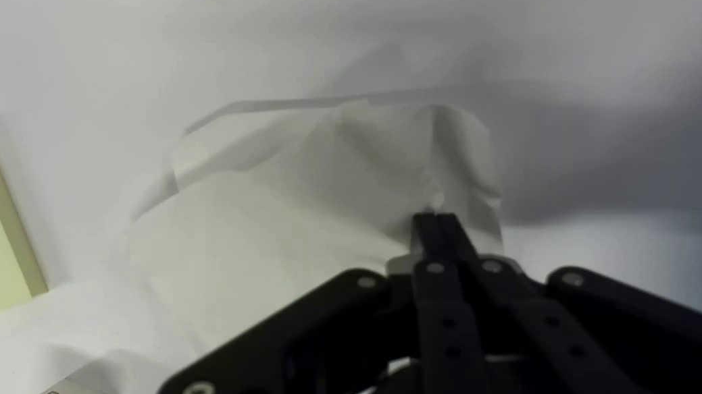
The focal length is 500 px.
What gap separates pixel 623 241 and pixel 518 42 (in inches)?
3.03

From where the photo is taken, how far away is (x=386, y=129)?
0.543ft

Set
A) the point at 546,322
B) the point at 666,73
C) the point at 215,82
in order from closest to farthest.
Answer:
the point at 546,322 → the point at 666,73 → the point at 215,82

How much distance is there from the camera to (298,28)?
0.180 m

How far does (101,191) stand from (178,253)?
45 mm

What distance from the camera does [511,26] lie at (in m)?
0.166

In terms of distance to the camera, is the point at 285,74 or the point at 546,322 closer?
the point at 546,322

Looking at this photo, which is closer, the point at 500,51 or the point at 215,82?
the point at 500,51

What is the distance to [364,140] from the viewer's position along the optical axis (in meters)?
0.167

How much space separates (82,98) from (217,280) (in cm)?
9.3

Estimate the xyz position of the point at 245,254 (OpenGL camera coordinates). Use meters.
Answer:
(-0.040, -0.021, -0.187)

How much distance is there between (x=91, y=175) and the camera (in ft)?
0.672

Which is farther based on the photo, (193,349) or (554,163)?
(193,349)

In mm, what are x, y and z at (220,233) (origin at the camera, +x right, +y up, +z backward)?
(-49, -14, -187)

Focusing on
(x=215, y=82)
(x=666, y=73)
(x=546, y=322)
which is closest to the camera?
(x=546, y=322)

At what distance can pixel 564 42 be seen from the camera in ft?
0.537

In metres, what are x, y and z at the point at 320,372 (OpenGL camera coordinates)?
(-0.006, -0.037, -0.106)

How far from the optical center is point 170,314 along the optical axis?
0.204 metres

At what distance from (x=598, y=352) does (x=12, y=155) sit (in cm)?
22.8

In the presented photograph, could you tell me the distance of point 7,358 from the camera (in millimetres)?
227

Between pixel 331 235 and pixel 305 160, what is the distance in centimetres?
2.8

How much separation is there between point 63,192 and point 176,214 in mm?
58

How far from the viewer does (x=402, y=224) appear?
170 mm
